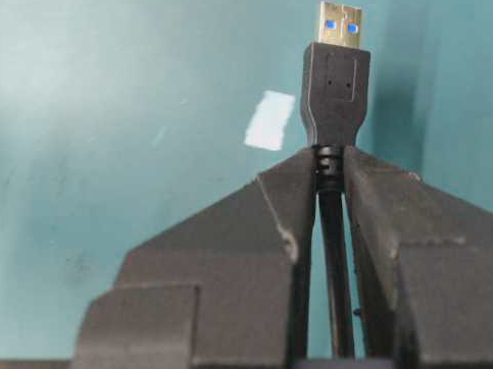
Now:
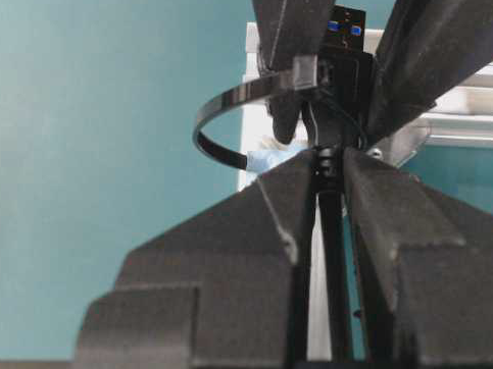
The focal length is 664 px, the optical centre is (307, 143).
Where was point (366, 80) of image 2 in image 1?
moved
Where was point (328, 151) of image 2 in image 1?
moved
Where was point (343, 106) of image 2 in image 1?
moved
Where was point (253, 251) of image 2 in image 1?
on the gripper
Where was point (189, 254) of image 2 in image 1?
on the gripper
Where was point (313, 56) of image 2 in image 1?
moved
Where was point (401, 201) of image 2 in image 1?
on the gripper
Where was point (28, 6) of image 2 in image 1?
out of view
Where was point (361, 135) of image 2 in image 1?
moved
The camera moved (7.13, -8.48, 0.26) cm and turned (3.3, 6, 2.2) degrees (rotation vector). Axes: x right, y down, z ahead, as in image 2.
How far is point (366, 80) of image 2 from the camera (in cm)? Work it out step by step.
In image 1: it moved, so can't triangulate
Estimated depth ≈ 15.9 cm
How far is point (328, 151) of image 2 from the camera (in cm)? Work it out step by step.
In image 1: it moved, so can't triangulate
Estimated depth ≈ 15.2 cm
